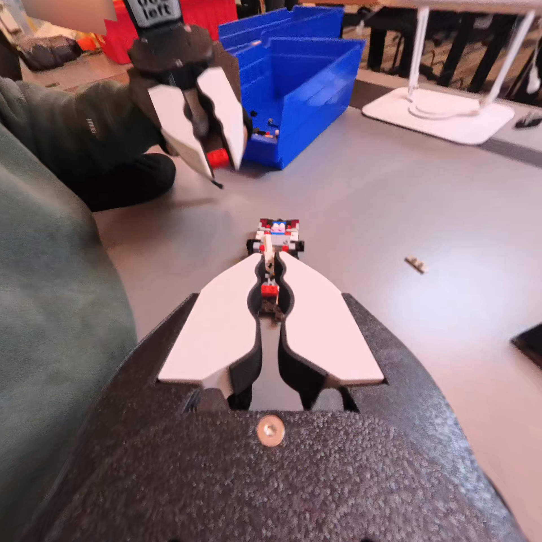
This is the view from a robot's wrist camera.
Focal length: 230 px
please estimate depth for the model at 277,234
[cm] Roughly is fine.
~26 cm
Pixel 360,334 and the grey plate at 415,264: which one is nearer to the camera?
pixel 360,334
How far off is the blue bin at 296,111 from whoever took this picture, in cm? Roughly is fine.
~32 cm
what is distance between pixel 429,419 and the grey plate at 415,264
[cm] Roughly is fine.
~22 cm
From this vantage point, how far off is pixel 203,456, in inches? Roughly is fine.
~2 in
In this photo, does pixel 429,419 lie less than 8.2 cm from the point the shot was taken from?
yes
